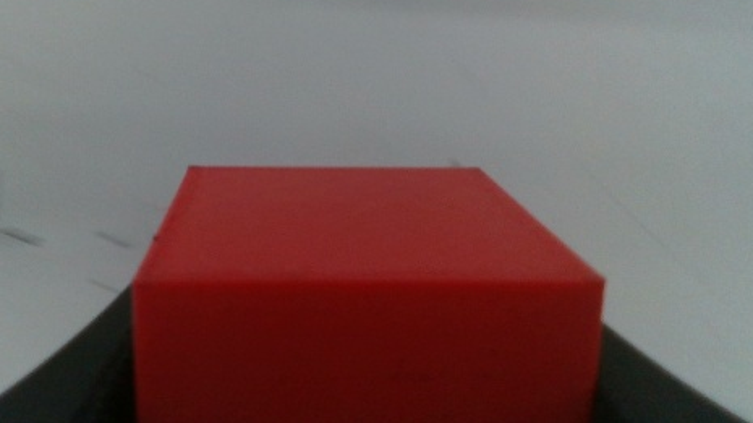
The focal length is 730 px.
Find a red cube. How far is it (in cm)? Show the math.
Position in the image: (366, 300)
Opposite edges: (133, 298), (601, 298)
Size in the image = 601 - 133 = 468 px
Real size ~ 6.1 cm
Distance = focal length * real size / size in the image = 730 * 6.1 / 468 = 9.5 cm
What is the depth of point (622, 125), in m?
0.246
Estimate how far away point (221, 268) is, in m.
0.094
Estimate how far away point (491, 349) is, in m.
0.092
